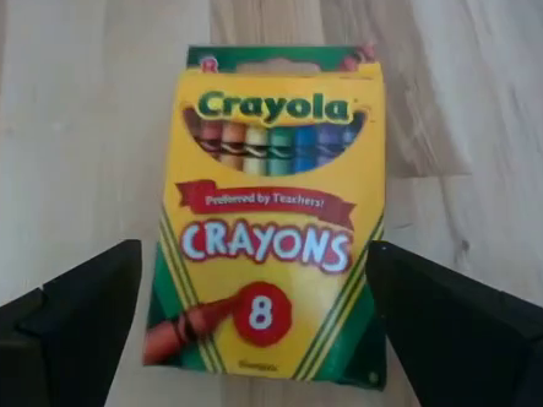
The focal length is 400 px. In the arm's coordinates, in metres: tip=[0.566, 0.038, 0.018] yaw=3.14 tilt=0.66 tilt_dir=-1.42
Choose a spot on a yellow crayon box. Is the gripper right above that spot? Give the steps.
Yellow crayon box: at (272, 211)
Going straight down, the gripper lands at: (257, 260)
Offset right in the picture ~ 0.005 m
Offset up in the picture ~ 0.014 m
Picture right, in the arm's axes = (cos(yaw), sin(yaw)) = (cos(3.14), sin(3.14)) = (-1.000, 0.002)
Picture up, in the arm's axes = (-sin(yaw), cos(yaw)) = (-0.002, -1.000)
Move = offset right * picture right + offset up * picture up = 0.005 * (-1.000, 0.002) + 0.014 * (-0.002, -1.000) = (-0.005, -0.014) m
New position = tip + move = (0.566, 0.038) + (-0.005, -0.014) = (0.561, 0.024) m
Length of the move = sqrt((-0.005)**2 + (-0.014)**2) = 0.015 m
Lined up (within 0.02 m)? 0.015 < 0.02, so yes
